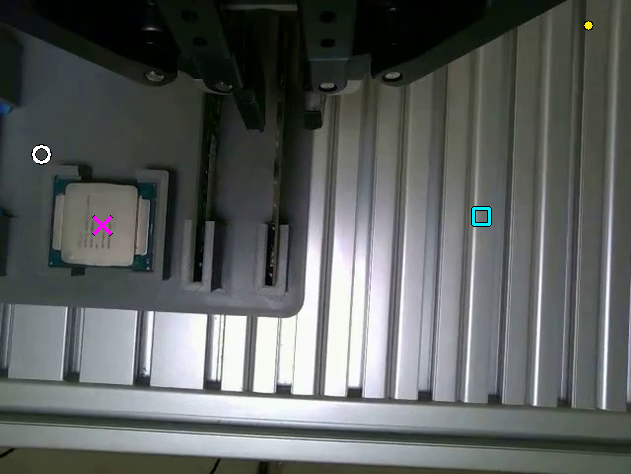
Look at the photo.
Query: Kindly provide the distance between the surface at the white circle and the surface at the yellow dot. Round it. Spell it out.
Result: thirty-two centimetres
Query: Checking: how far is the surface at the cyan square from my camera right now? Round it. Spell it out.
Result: twenty-two centimetres
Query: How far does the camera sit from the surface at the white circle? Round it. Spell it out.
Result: twenty-one centimetres
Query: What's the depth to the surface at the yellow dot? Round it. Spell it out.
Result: twenty-two centimetres
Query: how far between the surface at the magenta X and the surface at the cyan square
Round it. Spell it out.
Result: twenty centimetres
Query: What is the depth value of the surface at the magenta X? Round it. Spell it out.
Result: twenty centimetres
